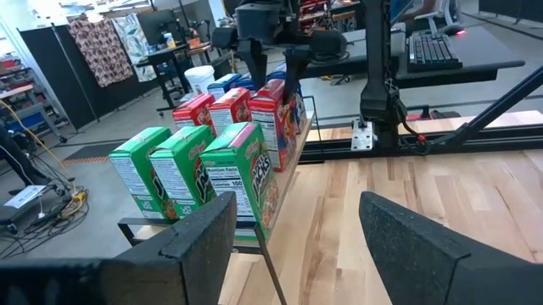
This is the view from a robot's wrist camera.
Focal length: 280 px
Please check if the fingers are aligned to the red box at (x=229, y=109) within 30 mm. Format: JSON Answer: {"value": false}
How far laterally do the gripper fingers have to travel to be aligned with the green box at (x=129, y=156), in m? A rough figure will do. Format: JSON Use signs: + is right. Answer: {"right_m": -0.18}
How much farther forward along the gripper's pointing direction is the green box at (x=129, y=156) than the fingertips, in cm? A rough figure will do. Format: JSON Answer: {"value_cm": 21}
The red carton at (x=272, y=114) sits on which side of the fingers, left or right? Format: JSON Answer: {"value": "left"}
